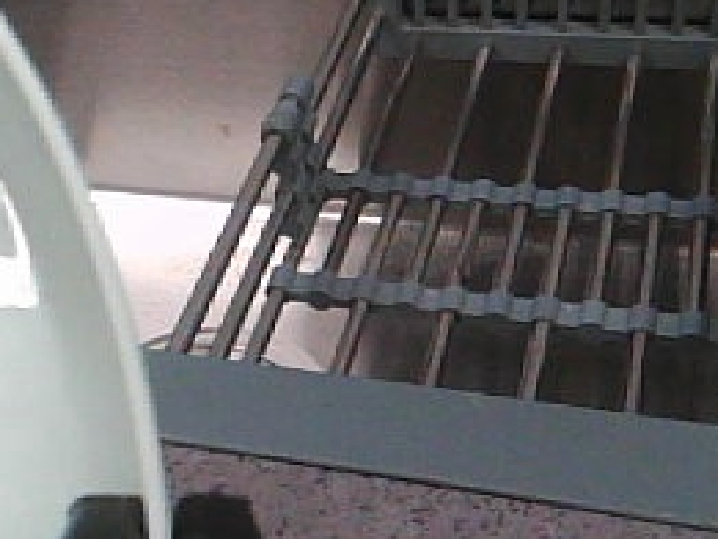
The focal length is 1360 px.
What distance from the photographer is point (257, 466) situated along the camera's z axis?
1.280 ft

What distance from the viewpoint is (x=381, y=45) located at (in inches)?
27.33

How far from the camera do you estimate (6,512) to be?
0.488ft

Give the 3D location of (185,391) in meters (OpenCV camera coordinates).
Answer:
(-0.053, 0.038, 0.413)

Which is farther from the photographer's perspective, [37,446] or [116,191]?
[116,191]

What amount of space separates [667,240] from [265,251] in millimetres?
168

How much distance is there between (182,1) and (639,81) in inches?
9.53

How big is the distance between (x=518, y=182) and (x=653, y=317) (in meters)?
0.121

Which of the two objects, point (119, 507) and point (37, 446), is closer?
point (119, 507)

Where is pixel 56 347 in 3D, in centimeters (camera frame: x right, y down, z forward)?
(-3.4, 0.9, 15.0)

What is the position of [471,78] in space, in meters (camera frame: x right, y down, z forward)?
(0.054, -0.094, 0.685)

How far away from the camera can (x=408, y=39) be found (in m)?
0.703

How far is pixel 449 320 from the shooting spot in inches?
21.57

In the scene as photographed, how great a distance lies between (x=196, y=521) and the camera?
0.108m

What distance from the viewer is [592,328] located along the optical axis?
1.777 feet

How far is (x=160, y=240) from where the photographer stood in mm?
796

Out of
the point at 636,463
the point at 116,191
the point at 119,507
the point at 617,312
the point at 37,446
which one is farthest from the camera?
the point at 116,191

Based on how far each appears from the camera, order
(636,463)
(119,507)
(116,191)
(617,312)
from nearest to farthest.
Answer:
(119,507), (636,463), (617,312), (116,191)

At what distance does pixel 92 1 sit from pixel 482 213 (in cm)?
28.1

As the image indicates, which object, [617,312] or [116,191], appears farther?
[116,191]

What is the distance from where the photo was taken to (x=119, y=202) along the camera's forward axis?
820 mm

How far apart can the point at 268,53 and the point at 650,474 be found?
422 millimetres

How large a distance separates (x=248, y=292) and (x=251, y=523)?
0.423 m
